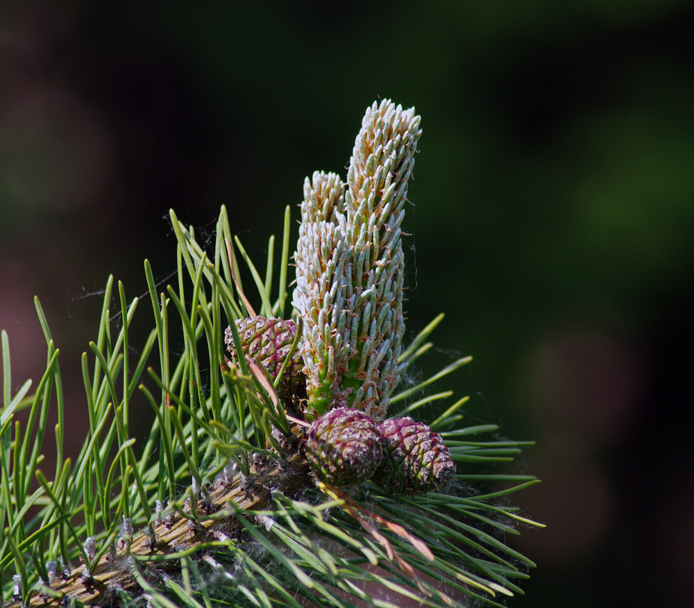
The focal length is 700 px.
How wide is the young pine cone at (269, 349) where the fingers would close on it?
[1] 3.3 centimeters
[2] 1.7 centimeters
[2]
